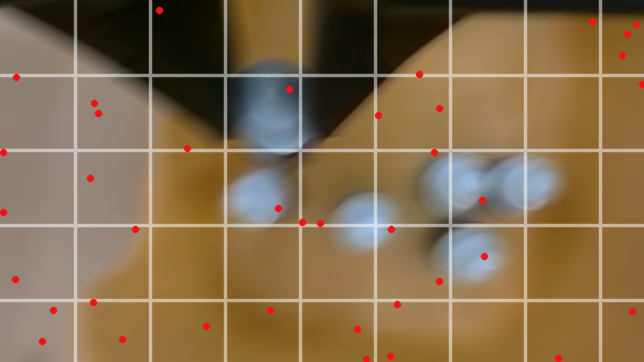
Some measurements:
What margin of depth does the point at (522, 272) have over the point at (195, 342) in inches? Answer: 1.1 in.
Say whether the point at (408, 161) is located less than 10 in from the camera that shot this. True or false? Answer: True.
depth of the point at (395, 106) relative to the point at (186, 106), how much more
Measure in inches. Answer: 4.0 in.
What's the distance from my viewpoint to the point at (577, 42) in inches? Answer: 6.9 in.
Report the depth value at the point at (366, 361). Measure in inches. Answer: 6.5 in.
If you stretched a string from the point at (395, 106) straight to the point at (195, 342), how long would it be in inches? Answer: 4.2 in.
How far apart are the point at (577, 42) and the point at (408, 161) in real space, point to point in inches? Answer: 2.8 in.
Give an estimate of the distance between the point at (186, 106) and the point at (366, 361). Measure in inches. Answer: 4.4 in.
